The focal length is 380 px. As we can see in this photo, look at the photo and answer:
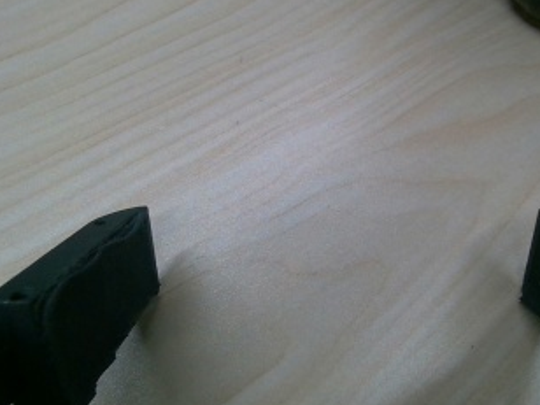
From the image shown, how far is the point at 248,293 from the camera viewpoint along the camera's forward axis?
0.097 m

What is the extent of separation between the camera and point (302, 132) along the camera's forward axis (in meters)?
0.117

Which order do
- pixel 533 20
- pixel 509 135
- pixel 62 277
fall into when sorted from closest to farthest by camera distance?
pixel 62 277, pixel 509 135, pixel 533 20

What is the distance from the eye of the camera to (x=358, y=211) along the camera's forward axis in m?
0.104

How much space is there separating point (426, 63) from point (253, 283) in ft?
0.305

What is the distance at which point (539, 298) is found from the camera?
0.249 ft

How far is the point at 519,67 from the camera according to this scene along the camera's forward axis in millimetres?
121

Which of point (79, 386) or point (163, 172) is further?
point (163, 172)

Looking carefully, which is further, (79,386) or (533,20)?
(533,20)

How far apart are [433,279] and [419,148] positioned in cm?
4.0

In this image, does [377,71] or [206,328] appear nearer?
[206,328]

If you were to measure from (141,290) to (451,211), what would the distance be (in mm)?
81

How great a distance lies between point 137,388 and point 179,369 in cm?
1.0

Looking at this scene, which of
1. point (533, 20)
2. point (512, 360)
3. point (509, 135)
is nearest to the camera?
point (512, 360)

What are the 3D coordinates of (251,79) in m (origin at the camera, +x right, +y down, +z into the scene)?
(-0.006, -0.041, 0.128)

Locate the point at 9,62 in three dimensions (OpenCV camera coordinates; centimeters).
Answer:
(-9.1, -4.9, 14.2)

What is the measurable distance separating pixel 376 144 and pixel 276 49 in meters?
0.051

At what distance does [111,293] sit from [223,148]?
0.057 m

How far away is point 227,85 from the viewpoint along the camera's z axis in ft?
0.421

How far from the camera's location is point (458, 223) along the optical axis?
9.9 cm

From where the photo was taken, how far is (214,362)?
3.57 inches

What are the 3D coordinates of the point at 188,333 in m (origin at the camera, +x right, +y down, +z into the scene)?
(-0.020, 0.032, 0.094)

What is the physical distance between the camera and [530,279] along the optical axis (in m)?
0.081
